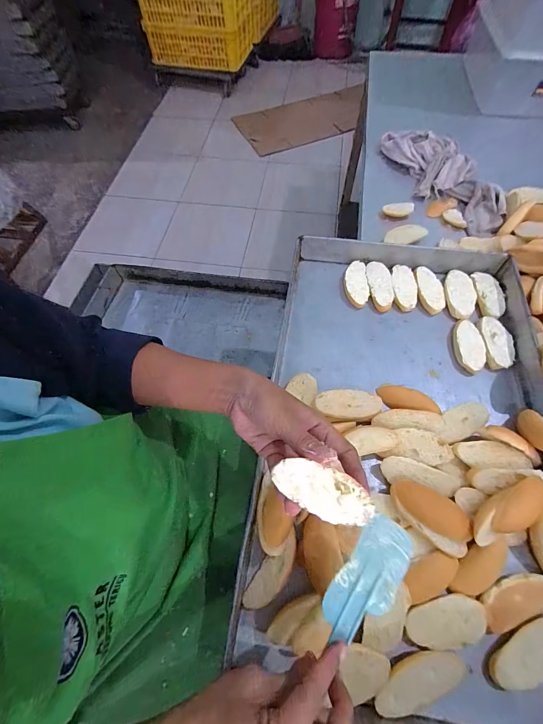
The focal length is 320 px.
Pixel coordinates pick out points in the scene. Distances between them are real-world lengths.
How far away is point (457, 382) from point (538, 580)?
0.808 feet

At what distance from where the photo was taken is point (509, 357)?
48.8 cm

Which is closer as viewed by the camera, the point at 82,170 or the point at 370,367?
the point at 370,367

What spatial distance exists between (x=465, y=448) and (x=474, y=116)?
0.924 metres

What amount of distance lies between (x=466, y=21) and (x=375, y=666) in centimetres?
249.8

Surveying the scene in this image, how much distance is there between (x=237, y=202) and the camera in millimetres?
1641

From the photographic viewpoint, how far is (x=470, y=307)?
53.1 centimetres

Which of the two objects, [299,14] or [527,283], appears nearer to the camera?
[527,283]

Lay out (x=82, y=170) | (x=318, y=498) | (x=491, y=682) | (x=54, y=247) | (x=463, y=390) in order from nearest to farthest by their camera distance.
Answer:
1. (x=318, y=498)
2. (x=491, y=682)
3. (x=463, y=390)
4. (x=54, y=247)
5. (x=82, y=170)

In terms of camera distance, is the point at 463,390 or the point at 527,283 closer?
the point at 463,390

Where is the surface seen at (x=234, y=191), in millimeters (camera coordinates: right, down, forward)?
(-194, -887, 1678)

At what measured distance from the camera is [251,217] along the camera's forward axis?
1.608m

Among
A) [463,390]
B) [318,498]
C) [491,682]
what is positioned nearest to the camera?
[318,498]

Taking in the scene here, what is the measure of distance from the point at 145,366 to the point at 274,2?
2666 mm

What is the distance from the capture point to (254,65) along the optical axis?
2.124 m

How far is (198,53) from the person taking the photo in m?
2.054

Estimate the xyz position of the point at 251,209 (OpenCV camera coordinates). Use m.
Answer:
(-0.101, -0.765, 1.621)

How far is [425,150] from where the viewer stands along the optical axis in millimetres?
697

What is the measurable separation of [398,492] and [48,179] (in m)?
2.296

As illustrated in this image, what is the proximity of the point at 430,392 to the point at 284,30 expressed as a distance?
2.694 metres

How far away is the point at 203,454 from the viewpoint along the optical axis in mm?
433

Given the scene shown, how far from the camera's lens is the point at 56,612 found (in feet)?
0.638

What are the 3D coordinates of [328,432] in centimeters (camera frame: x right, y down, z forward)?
(5.0, 6.2, 28.4)
